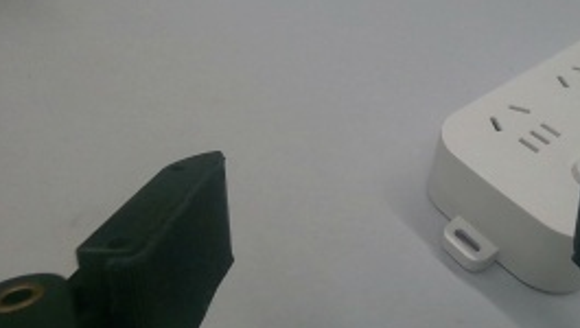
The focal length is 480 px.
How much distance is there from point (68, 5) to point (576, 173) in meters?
0.294

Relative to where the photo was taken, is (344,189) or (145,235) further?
(344,189)

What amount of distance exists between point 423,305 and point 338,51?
0.491 ft

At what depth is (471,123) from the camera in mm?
164

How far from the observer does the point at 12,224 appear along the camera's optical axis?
0.188 metres

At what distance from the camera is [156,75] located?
0.248 metres

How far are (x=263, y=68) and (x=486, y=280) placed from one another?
15.1cm

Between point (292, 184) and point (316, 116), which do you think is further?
point (316, 116)

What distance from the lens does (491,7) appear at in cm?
27.8

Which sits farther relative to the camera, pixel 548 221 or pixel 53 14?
pixel 53 14

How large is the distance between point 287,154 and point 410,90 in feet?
0.235

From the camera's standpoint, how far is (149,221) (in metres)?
0.075

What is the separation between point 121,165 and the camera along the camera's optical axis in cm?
20.6

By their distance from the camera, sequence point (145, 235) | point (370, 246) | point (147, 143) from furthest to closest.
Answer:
point (147, 143)
point (370, 246)
point (145, 235)

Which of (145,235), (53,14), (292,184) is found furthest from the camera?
(53,14)

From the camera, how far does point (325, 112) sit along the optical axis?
8.71 inches

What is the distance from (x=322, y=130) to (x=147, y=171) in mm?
75

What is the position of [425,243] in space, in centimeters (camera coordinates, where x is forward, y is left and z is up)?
(16.8, -4.9, -2.9)

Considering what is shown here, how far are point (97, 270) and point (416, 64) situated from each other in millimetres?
209

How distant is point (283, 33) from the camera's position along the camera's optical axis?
0.884ft

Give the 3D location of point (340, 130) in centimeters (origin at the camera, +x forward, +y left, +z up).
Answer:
(21.2, -2.3, 1.5)

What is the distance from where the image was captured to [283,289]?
0.161 meters

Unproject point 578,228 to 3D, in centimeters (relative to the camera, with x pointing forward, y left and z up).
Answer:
(9.0, -5.8, -1.3)
